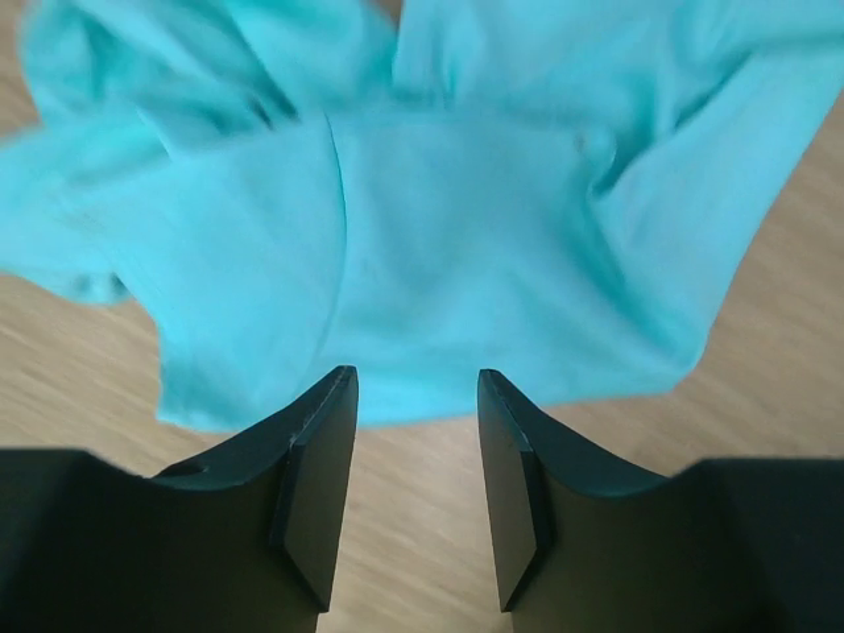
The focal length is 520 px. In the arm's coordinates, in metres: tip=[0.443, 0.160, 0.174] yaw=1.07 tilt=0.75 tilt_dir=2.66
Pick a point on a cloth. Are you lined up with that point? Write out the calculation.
Cloth: pixel (522, 187)
Going straight down, the gripper lands at: (421, 320)
Offset right in the picture: about 0.051 m
Offset up in the picture: about 0.069 m
Picture right, in the arm's axes = (cos(yaw), sin(yaw)) = (cos(1.07), sin(1.07)) = (0.480, 0.877)
Picture up, in the arm's axes = (-sin(yaw), cos(yaw)) = (-0.877, 0.480)
Move = offset right * picture right + offset up * picture up = 0.051 * (0.480, 0.877) + 0.069 * (-0.877, 0.480) = (-0.036, 0.078) m
Goal = tip + move = (0.443, 0.160) + (-0.036, 0.078) = (0.407, 0.238) m
Length of the move = sqrt((-0.036)^2 + 0.078^2) = 0.086 m
Lined up (within 0.02 m)? 0.086 >= 0.02, so no
